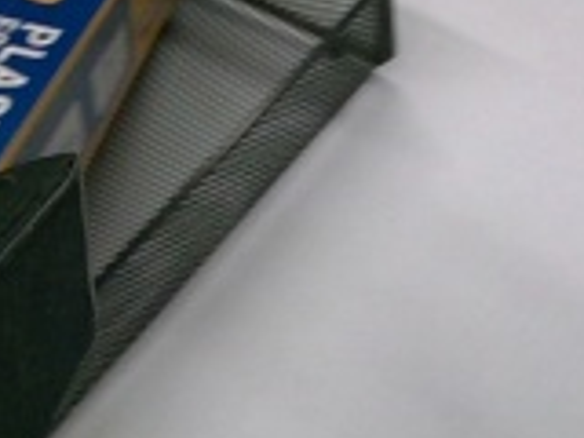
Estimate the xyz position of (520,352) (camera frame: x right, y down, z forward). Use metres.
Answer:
(0.082, 0.047, 0.286)

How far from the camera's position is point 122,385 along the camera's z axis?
0.304 meters

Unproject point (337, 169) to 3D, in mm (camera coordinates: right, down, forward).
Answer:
(20, -22, 338)

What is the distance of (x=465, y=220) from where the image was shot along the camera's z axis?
12.45 inches

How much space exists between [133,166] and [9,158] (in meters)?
0.112

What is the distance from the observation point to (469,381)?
28.4cm

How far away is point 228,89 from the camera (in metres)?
0.371

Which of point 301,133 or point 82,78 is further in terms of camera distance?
point 301,133

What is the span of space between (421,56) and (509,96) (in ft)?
0.152

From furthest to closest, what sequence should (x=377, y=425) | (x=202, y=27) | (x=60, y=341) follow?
1. (x=202, y=27)
2. (x=377, y=425)
3. (x=60, y=341)

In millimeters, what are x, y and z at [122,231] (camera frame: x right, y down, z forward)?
(-71, 5, 338)

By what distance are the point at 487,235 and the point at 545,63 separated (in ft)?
0.306

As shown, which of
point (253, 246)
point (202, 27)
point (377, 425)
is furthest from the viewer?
point (202, 27)

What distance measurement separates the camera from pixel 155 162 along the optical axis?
13.97 inches

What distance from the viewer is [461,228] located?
31.5 cm

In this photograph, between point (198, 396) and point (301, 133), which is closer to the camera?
point (198, 396)

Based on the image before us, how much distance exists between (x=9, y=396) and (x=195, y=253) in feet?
0.767

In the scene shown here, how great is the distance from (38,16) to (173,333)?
129 millimetres

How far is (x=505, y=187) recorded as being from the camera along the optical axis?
0.321 metres

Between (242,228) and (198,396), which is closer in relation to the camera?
(198,396)

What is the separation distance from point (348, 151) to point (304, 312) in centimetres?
7.6

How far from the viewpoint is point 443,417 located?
0.915ft

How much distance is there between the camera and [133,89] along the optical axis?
38.0 centimetres
